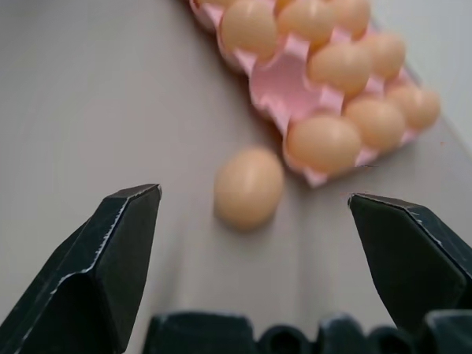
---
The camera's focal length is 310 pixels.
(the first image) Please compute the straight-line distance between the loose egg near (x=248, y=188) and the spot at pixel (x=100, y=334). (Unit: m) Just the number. 0.113
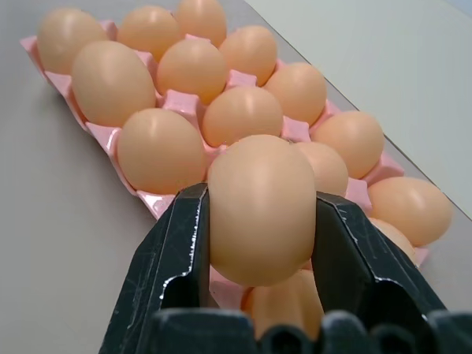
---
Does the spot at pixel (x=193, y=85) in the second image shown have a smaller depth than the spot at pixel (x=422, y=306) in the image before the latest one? No.
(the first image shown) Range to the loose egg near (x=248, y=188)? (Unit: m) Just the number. 0.168
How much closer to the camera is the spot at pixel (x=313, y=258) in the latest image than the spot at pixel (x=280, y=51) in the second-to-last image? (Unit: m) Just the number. 0.137
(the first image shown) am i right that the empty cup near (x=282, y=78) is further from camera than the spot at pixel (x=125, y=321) Yes.
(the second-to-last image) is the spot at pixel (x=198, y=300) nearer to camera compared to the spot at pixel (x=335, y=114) Yes.
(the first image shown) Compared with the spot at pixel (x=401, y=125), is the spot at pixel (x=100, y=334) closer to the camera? Yes.
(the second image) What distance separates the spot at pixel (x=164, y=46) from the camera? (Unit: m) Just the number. 0.203
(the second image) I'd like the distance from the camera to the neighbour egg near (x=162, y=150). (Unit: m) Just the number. 0.141
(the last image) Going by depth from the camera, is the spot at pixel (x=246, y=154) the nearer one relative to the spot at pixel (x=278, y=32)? Yes.
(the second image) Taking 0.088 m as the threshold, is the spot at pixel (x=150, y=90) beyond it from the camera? Yes.
